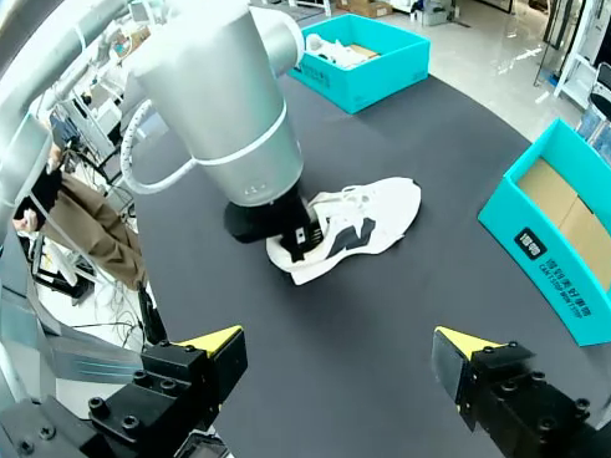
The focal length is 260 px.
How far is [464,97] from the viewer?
1.879ft

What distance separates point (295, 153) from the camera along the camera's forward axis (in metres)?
0.251

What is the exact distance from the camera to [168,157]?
75.5cm

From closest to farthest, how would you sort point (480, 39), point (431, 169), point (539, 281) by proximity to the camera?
point (539, 281) → point (431, 169) → point (480, 39)

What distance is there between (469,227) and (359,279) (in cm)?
23.6

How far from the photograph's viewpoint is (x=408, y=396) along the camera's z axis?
0.333m

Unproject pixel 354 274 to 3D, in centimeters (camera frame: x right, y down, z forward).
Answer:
(8.4, 8.0, 44.7)

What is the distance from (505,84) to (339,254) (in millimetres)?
2468

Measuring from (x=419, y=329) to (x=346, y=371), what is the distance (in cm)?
14.0

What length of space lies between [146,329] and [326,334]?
0.793 meters

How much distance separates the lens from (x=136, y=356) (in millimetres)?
657

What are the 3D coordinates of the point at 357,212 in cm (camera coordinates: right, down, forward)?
(8.3, -2.7, 41.0)

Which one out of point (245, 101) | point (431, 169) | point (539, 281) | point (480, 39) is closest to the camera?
point (245, 101)

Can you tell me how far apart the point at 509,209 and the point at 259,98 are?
0.401 m

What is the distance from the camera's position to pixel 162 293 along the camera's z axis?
0.538 m

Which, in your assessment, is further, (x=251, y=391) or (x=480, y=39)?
(x=480, y=39)

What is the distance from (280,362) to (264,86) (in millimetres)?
412

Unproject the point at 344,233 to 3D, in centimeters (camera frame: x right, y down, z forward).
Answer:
(6.1, 0.7, 41.1)

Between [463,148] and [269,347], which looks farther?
[463,148]

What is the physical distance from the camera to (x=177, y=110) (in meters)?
0.159

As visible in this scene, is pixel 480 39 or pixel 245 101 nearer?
pixel 245 101

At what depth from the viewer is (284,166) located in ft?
0.784

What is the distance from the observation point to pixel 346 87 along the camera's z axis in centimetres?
55.3
